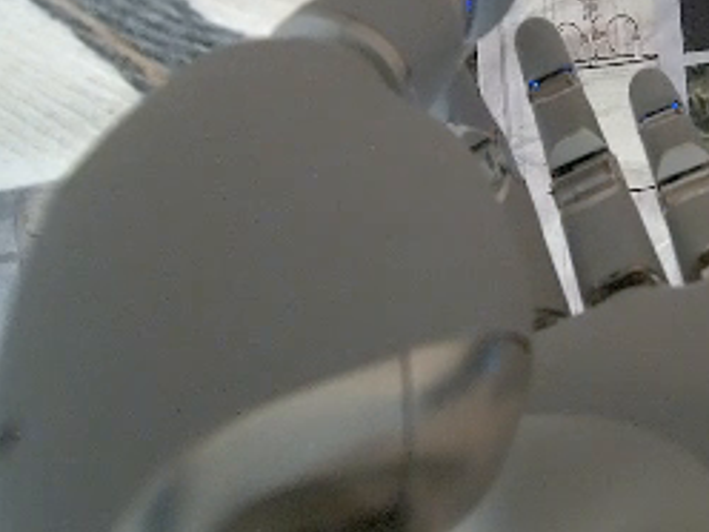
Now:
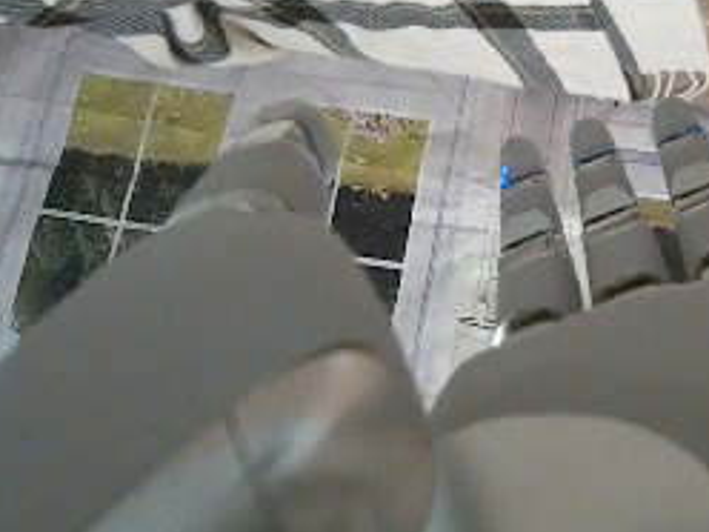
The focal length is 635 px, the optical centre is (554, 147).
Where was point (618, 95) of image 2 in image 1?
out of view
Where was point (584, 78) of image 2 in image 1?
out of view
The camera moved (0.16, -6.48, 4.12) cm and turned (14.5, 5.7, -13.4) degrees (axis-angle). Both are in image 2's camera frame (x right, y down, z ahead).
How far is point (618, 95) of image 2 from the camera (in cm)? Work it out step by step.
Same point in image 1: out of view, so can't triangulate
Depth: about 57.1 cm
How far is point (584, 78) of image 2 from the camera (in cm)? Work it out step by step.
Same point in image 1: out of view, so can't triangulate
Depth: about 53.8 cm
